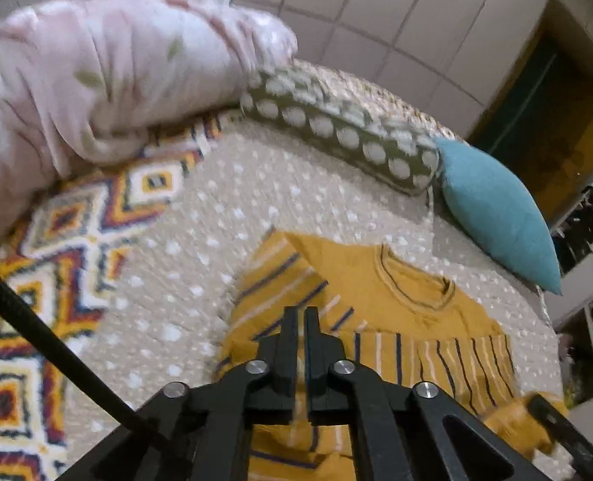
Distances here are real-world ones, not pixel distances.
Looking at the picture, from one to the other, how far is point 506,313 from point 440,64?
1.85m

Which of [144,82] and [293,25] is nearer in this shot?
[144,82]

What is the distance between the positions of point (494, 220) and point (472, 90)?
5.817 feet

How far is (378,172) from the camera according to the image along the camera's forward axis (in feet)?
1.52

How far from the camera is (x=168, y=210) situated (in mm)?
298

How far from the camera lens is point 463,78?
139.5cm

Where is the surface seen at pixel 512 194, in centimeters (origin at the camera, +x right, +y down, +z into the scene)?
(45.4, -10.1, 41.5)

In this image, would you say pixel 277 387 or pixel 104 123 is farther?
pixel 104 123

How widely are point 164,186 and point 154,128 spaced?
16.2cm

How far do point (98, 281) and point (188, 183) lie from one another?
180 millimetres

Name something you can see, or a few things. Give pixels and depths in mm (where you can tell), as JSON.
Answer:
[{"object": "patterned blanket", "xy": [47, 258]}, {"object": "pink quilt", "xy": [90, 73]}, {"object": "spotted bolster", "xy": [348, 129], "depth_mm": 437}, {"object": "teal cushion", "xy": [498, 211], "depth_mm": 398}]

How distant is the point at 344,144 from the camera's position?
1.474ft

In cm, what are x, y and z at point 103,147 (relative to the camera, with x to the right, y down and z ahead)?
(-24.1, -11.6, 25.1)

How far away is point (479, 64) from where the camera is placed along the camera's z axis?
126.1 centimetres

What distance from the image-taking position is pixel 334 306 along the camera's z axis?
265 millimetres

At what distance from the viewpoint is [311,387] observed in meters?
0.07

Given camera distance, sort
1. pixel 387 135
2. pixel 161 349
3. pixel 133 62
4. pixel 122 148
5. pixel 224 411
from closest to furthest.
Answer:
pixel 224 411 → pixel 161 349 → pixel 133 62 → pixel 122 148 → pixel 387 135

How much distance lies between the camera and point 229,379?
2.96 inches
